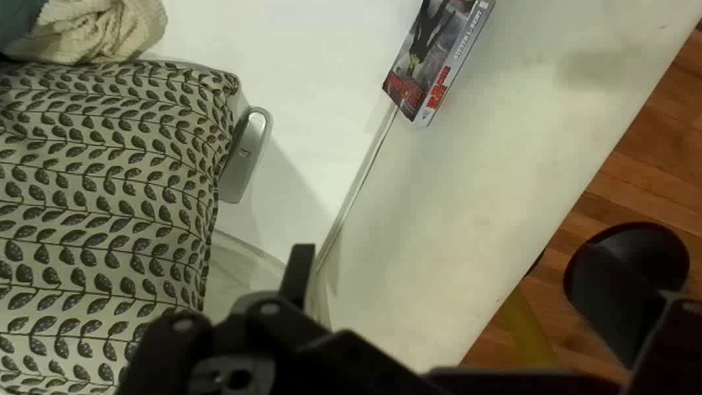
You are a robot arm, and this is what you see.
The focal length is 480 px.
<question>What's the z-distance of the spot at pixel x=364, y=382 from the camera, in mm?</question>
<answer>83mm</answer>
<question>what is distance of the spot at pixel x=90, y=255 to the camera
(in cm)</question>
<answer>47.1cm</answer>
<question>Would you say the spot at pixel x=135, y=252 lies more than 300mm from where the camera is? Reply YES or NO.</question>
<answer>YES</answer>
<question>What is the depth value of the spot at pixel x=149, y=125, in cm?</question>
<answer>57.7cm</answer>
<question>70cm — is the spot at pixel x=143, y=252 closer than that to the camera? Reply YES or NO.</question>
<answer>YES</answer>
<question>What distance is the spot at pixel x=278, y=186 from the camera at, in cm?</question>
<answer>79.7cm</answer>
